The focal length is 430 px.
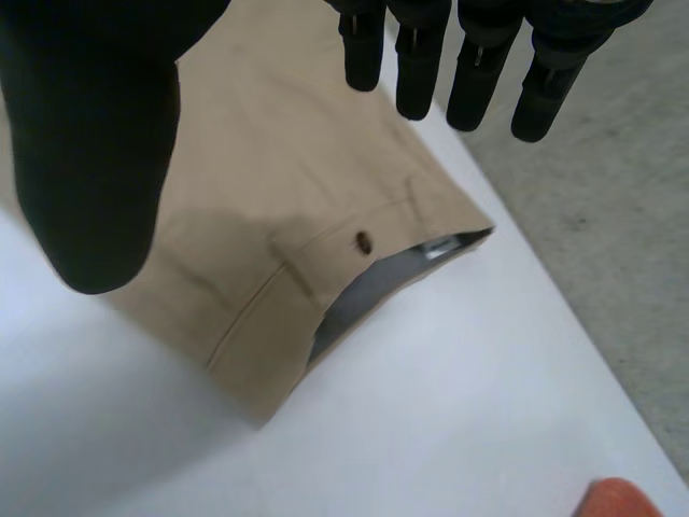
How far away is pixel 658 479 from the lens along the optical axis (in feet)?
1.586

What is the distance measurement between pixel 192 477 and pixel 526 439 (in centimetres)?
28.2

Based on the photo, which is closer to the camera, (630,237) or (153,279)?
(153,279)

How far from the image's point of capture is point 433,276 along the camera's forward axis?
0.390m

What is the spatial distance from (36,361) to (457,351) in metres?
0.287

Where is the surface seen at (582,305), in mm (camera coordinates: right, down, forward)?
(340, 71, 591)

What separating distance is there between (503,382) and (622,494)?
4.81 inches

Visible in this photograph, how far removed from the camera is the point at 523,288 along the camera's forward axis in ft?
1.711

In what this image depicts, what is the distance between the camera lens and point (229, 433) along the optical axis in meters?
0.199

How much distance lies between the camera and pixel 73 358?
17.5 centimetres

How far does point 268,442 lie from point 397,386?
0.107 meters

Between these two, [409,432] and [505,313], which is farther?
[505,313]

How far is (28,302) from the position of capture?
0.175m

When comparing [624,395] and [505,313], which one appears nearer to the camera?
[505,313]

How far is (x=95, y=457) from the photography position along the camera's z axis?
16.2 centimetres

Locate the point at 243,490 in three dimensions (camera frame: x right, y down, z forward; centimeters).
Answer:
(-4.4, 10.6, 19.0)

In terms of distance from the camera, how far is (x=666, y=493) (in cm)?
47.6

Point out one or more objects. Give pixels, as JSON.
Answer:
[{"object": "shorts", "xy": [270, 162]}]
